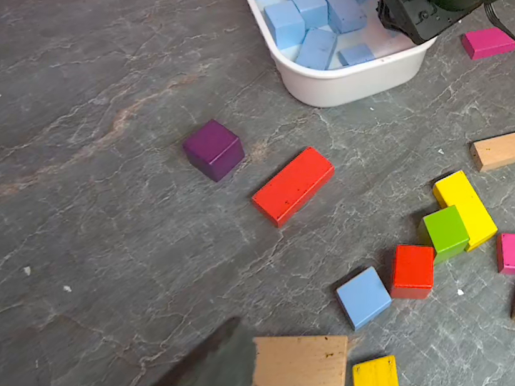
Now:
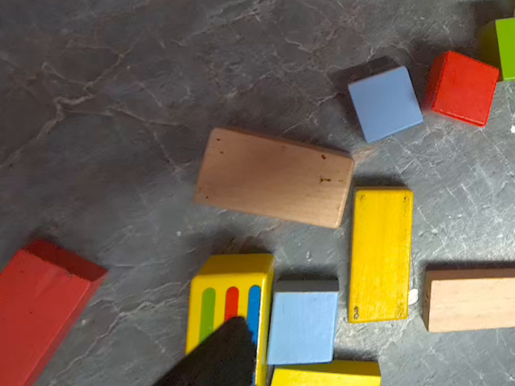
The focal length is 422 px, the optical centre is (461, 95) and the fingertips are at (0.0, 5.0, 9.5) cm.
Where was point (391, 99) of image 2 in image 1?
[367, 291]
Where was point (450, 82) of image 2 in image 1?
[402, 264]
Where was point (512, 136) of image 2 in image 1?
[460, 297]
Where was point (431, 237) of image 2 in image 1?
out of view
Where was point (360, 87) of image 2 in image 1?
[344, 289]
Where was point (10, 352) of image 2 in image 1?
out of view
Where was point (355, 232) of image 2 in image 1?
out of view
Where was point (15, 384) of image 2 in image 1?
out of view
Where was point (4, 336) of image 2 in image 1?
out of view
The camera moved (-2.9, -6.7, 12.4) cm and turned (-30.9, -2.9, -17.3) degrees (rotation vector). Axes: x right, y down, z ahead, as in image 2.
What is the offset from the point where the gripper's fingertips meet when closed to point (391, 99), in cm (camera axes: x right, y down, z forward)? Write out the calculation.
Same point in image 1: (367, 291)
Lens distortion: small, but non-square pixels can throw off triangulation
Depth ≈ 21.1 cm
Right of the camera = (x - centre x) * depth / focal length = (391 - 461) * 21.1 / 422 = -3.5 cm
Down from the camera = (y - centre y) * depth / focal length = (99 - 95) * 21.1 / 422 = 0.2 cm
Offset = (right, down, depth) - fingertips = (-3.5, 0.2, 21.1) - (0.0, 5.0, 9.5) = (-3.5, -4.8, 11.6) cm
Is that point where the fingertips would close? no
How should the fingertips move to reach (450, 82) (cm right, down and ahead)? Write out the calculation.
Same point in image 1: (402, 264)
Lens distortion: small, but non-square pixels can throw off triangulation
Depth ≈ 20.5 cm
Right of the camera = (x - centre x) * depth / focal length = (450 - 461) * 20.5 / 422 = -0.5 cm
Down from the camera = (y - centre y) * depth / focal length = (82 - 95) * 20.5 / 422 = -0.6 cm
Offset = (right, down, depth) - fingertips = (-0.5, -0.6, 20.5) - (0.0, 5.0, 9.5) = (-0.5, -5.6, 11.0) cm
Is that point where the fingertips would close? no
